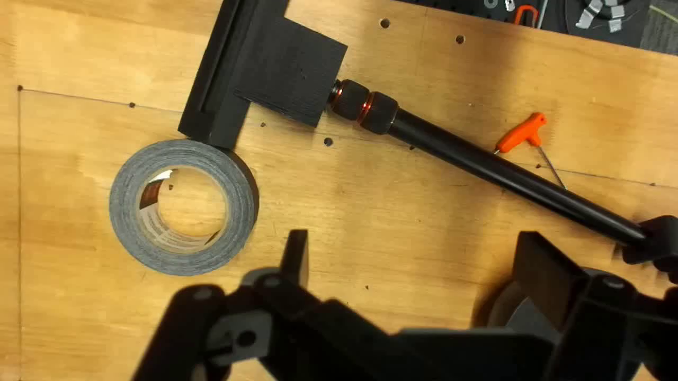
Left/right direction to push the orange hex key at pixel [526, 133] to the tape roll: left.
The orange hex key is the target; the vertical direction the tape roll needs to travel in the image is up.
